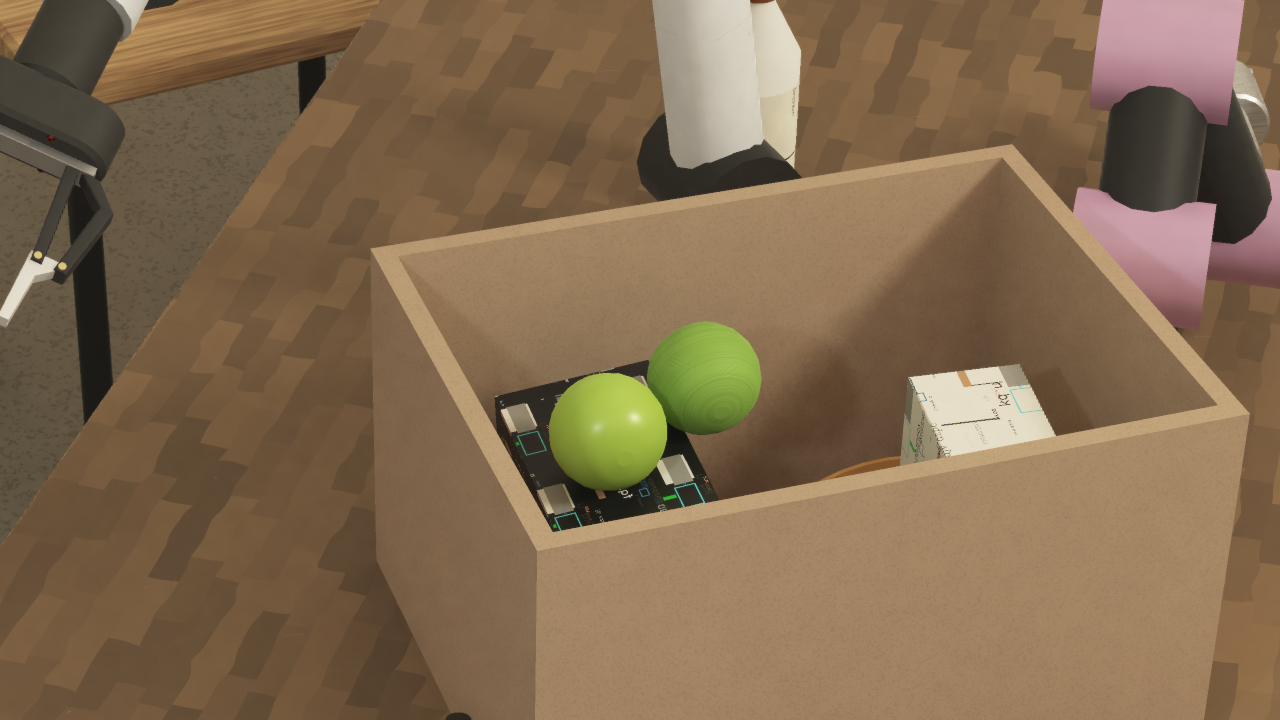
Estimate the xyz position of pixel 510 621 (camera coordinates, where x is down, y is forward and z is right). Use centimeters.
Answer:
(13.6, 179.4, -6.7)

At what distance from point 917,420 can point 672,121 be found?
27.6 cm

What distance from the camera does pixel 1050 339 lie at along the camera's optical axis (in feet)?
6.682

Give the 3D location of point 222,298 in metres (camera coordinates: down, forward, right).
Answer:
(-0.041, 2.313, -0.280)

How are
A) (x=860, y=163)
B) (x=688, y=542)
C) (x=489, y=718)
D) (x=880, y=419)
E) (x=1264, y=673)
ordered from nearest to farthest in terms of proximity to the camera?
(x=688, y=542)
(x=489, y=718)
(x=1264, y=673)
(x=880, y=419)
(x=860, y=163)

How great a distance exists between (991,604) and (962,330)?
31.1 centimetres

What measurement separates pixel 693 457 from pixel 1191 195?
14.22 inches

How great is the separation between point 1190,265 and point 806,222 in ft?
0.745

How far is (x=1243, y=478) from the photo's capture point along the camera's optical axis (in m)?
2.170

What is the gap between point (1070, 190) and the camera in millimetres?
2461

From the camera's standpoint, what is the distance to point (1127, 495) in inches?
72.44

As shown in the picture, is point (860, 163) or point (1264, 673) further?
point (860, 163)

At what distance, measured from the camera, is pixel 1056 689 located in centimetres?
190.1

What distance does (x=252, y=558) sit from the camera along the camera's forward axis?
2.073 metres

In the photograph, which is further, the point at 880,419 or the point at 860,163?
the point at 860,163

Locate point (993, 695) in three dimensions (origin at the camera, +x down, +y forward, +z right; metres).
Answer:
(0.183, 1.886, 0.193)

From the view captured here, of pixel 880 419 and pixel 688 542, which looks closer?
pixel 688 542

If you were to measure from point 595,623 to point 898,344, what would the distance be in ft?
1.376

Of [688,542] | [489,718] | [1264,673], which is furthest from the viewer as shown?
[1264,673]

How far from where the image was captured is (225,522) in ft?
6.900

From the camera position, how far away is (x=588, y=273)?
6.562 ft

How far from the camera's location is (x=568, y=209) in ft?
7.944

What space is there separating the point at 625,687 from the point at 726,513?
0.112 m
